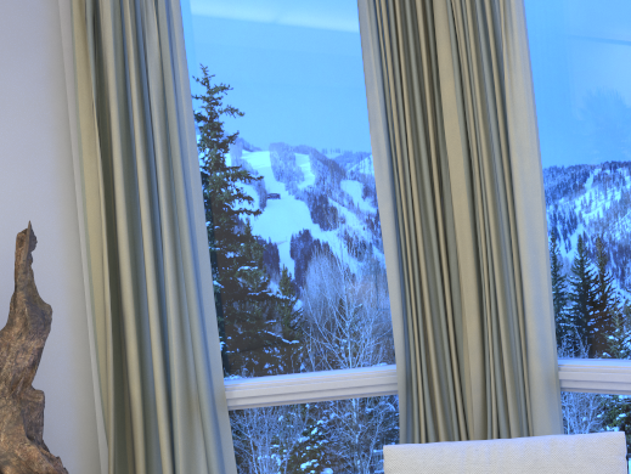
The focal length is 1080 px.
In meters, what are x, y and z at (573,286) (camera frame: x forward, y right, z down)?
(3.24, 0.79, 0.15)

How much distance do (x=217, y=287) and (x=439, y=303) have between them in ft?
2.42

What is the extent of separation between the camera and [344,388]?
3.50m

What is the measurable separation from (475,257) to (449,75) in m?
0.58

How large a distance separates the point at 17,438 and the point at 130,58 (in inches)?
47.2

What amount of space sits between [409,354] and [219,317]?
638 mm

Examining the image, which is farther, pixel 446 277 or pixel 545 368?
pixel 446 277

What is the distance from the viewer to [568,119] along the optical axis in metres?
3.21

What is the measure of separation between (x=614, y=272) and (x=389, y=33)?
105 centimetres

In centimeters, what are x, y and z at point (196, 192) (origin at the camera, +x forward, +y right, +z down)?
(349, -38, -14)

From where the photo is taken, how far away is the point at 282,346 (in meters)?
3.58

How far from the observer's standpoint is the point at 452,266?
343 cm

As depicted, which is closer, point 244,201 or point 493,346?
point 493,346

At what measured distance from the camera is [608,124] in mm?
3104

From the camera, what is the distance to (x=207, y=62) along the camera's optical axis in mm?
3585

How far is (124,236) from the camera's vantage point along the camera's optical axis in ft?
11.3

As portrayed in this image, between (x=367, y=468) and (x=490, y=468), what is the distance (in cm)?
86

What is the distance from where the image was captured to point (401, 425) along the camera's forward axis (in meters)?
3.42

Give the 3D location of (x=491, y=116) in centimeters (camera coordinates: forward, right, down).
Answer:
(328, 54, -37)

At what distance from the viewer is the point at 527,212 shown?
10.5 feet
